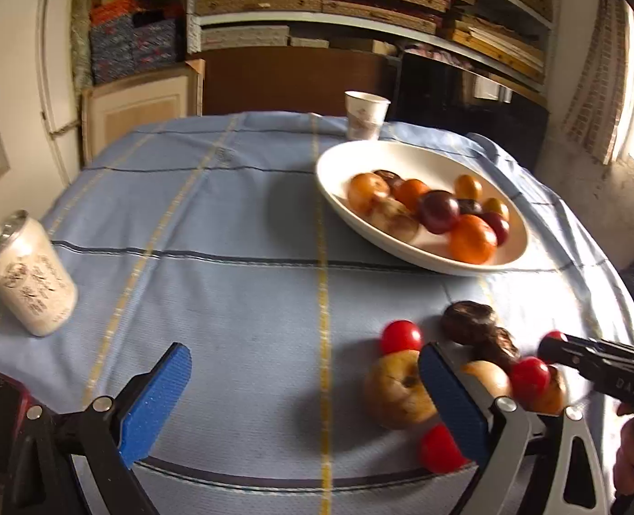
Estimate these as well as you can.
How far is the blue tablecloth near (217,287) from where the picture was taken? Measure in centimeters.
20.3 centimetres

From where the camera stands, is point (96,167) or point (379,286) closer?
point (379,286)

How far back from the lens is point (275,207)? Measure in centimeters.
28.3 centimetres

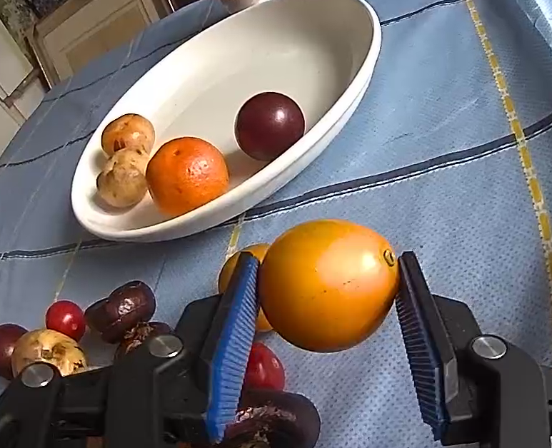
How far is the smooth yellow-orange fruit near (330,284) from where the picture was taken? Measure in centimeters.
10.9 centimetres

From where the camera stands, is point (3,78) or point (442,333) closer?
point (442,333)

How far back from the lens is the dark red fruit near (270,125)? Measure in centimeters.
23.3 centimetres

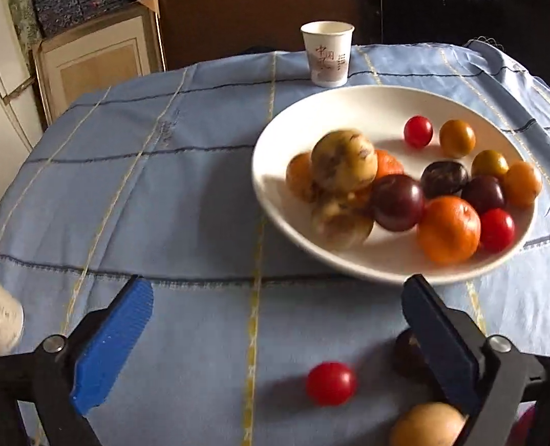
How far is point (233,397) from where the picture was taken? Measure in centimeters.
17.2 centimetres

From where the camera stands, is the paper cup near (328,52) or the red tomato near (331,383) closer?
the red tomato

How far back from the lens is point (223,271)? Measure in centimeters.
23.4 centimetres

